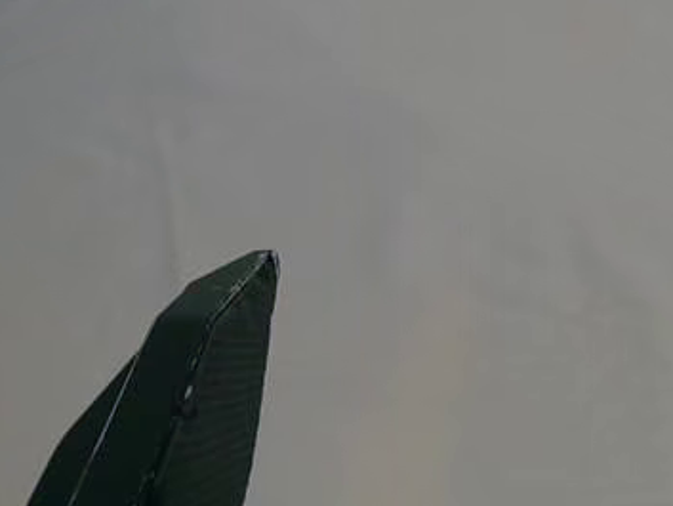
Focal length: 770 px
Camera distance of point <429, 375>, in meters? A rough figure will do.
Close to 0.46 meters.
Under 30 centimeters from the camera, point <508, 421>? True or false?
false
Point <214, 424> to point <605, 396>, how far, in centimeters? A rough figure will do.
roughly 39 centimeters
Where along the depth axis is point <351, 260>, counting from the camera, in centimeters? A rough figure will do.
52 centimeters from the camera.
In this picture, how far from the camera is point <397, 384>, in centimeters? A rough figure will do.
Its depth is about 46 centimeters.
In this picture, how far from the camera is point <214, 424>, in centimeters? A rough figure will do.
9 centimeters or so.
